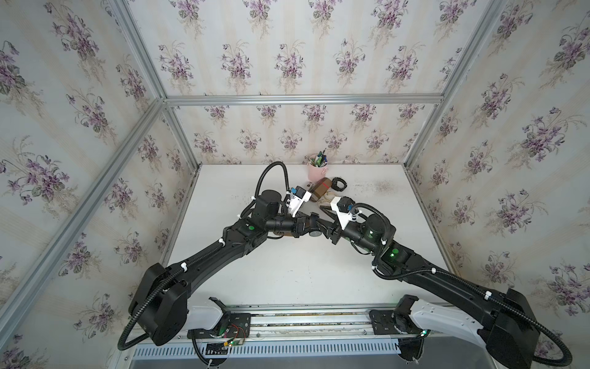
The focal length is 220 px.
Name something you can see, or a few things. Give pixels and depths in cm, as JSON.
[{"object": "pens in bucket", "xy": [320, 160], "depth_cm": 107.2}]
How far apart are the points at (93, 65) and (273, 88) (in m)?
0.579
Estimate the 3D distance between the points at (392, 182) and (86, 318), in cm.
125.0
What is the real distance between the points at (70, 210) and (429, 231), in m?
1.229
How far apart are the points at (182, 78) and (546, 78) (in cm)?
117.7
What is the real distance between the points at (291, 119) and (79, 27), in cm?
73.3
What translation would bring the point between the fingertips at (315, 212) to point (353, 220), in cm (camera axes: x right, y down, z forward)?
9.5, 1.0, -8.9
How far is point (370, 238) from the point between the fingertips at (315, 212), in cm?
19.0
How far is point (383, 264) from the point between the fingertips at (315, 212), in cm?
23.6
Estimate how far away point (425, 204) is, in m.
1.112
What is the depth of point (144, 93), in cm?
84.6
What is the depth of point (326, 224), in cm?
63.1
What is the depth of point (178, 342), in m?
0.711
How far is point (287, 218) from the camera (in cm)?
66.2
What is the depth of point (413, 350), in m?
0.708
